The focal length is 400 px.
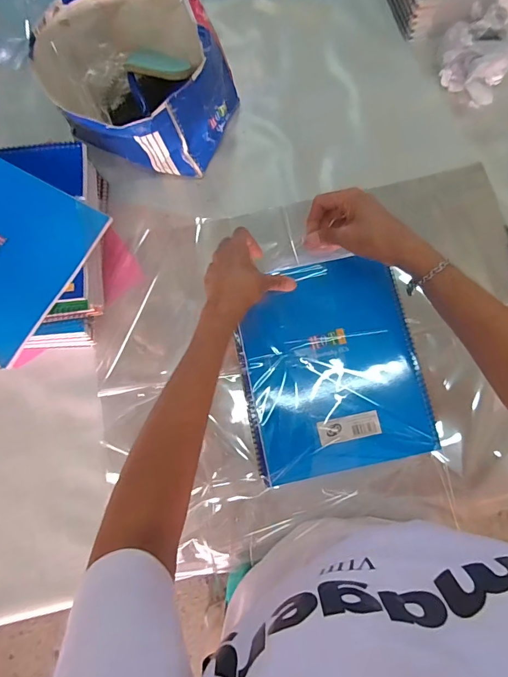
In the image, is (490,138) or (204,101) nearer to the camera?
(204,101)

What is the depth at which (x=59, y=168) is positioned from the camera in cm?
48.1

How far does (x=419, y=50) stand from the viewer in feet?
1.96

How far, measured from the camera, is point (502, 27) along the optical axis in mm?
527

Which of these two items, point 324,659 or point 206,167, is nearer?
point 324,659

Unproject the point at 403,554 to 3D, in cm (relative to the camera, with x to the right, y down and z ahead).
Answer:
(11.7, 16.7, 31.3)

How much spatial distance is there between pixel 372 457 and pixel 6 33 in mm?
846

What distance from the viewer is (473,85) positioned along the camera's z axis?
0.53 m

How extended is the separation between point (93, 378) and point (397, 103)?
0.62 m

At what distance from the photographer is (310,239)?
46.5cm

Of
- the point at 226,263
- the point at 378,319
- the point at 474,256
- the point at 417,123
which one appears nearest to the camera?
the point at 226,263

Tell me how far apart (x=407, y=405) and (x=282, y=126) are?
441 millimetres

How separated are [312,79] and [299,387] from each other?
0.46 metres

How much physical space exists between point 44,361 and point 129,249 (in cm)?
18.8

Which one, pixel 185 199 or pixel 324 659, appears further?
pixel 185 199

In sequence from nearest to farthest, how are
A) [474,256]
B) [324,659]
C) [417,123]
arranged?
[324,659] < [474,256] < [417,123]

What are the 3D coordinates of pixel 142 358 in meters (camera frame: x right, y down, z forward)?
(-0.156, 0.028, 0.570)

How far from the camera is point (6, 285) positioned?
1.718 feet

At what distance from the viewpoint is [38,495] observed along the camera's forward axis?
52.5 centimetres

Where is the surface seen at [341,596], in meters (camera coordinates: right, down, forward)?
(0.058, 0.168, 0.266)

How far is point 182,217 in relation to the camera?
0.56 m

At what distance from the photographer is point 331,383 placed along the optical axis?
47.2cm

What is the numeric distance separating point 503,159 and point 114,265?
1.919 feet
